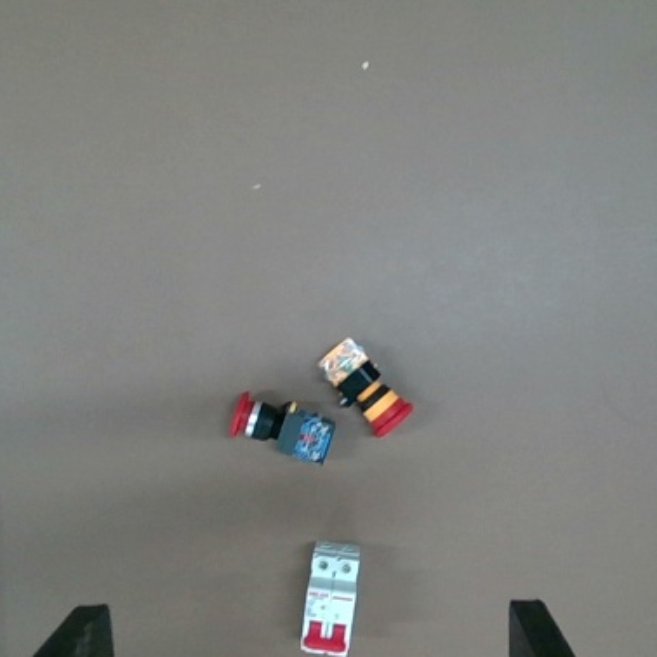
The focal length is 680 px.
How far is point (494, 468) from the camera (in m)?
0.547
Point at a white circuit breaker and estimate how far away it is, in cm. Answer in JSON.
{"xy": [329, 600], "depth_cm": 49.0}
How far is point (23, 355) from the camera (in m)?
0.548
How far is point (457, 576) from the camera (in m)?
0.553
